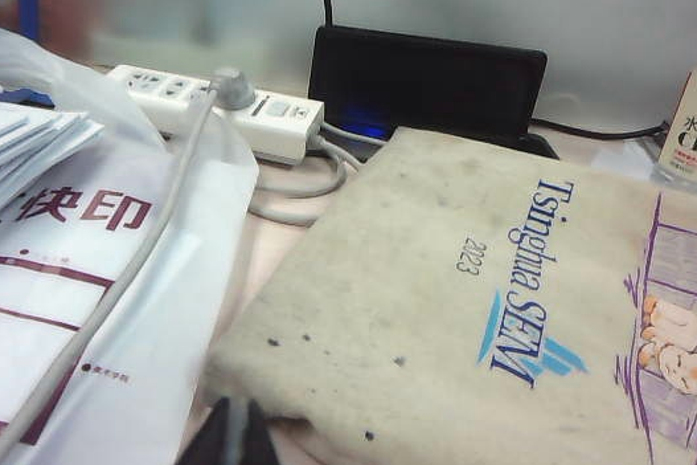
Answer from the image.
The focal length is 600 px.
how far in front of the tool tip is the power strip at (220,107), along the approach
about 38.8cm
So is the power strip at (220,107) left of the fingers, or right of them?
left
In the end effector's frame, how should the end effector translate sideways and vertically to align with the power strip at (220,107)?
left: 5.6cm and down: 11.6cm
